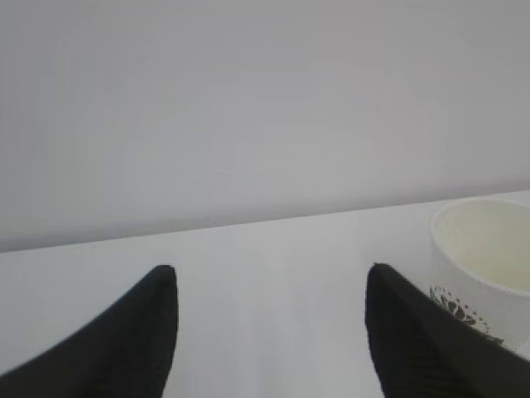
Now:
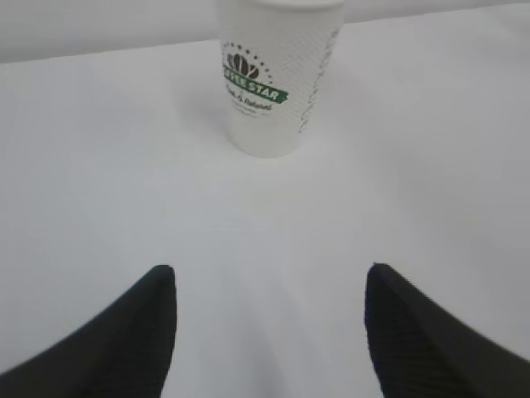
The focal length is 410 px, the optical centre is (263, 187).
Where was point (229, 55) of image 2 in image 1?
[444, 297]
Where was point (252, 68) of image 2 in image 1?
[469, 317]
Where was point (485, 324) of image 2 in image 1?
out of view
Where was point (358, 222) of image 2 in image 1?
out of view
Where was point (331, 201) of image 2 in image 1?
out of view
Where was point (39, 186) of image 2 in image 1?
[257, 375]
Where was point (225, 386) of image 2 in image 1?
out of view
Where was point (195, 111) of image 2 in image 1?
hidden
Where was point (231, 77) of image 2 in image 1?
hidden
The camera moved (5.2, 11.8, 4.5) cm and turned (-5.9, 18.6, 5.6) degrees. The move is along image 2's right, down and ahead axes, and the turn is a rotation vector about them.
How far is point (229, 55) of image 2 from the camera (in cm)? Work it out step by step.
In image 1: (444, 297)
Lens distortion: small
With the camera's turn undone = (444, 297) rotated by (5.9, -18.6, -5.6) degrees = (305, 235)
Disparity in y = 235 − 55 = 180 px
Pixels from centre = 235 − 187 = 48 px
Depth = (focal length × move down − pixels from centre × move ahead) ÷ disparity = (410 × 11.8 − 48 × 4.5) ÷ 180 = (4838 − 216) ÷ 180 = 4622 ÷ 180 = 25.7 cm
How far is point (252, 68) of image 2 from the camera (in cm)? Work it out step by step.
In image 1: (469, 317)
Lens distortion: small
With the camera's turn undone = (469, 317) rotated by (5.9, -18.6, -5.6) degrees = (327, 249)
Disparity in y = 249 − 68 = 181 px
Pixels from centre = 249 − 187 = 62 px
Depth = (focal length × move down − pixels from centre × move ahead) ÷ disparity = (410 × 11.8 − 62 × 4.5) ÷ 181 = (4838 − 279) ÷ 181 = 4559 ÷ 181 = 25.2 cm
